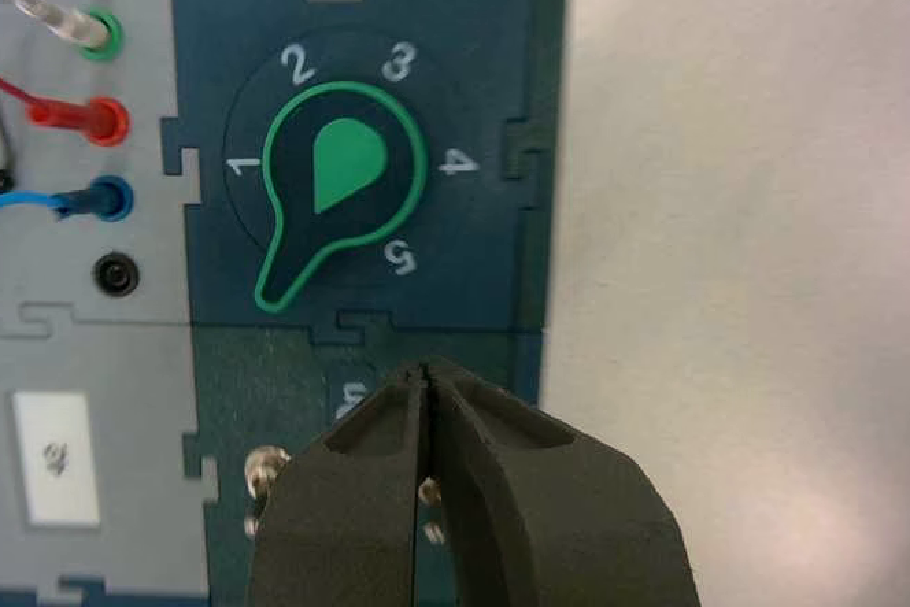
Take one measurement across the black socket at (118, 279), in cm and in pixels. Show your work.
Actual span ~ 1.4 cm
Edge pixels: (106, 255), (126, 295)
Span in the image = sqrt((126 - 106)**2 + (295 - 255)**2) = 45 px
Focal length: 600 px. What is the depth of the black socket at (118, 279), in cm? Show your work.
Distance from the camera = focal length * actual span / span in the image = 600 * 1.4 / 45 = 18.7 cm
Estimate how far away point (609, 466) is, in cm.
8.0
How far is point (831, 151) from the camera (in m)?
0.25
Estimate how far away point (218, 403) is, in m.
0.19
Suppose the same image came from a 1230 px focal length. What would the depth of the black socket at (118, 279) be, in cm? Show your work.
Distance from the camera = focal length * actual span / span in the image = 1230 * 1.4 / 45 = 38.3 cm
